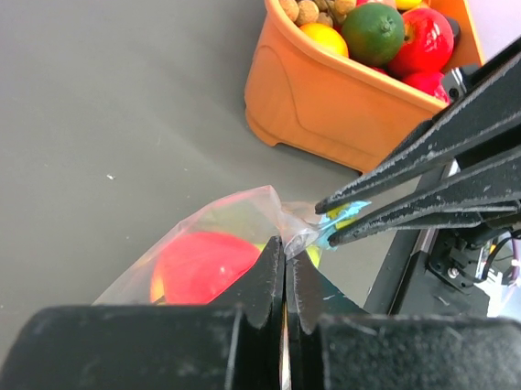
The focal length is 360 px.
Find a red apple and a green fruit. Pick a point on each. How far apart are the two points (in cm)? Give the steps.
Red apple: pixel (426, 51), depth: about 39.7 cm
Green fruit: pixel (373, 29), depth: about 35.8 cm
Offset in the image plane: about 7.0 cm
Depth offset = 39.7 - 35.8 = 3.9 cm
Distance = sqrt(offset in the image plane^2 + depth offset^2) = sqrt(7.0^2 + 3.9^2) = 8.0 cm
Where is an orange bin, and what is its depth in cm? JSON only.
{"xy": [316, 102], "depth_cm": 37.6}
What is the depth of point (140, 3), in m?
0.506
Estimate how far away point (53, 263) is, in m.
0.310
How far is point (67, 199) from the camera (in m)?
0.340
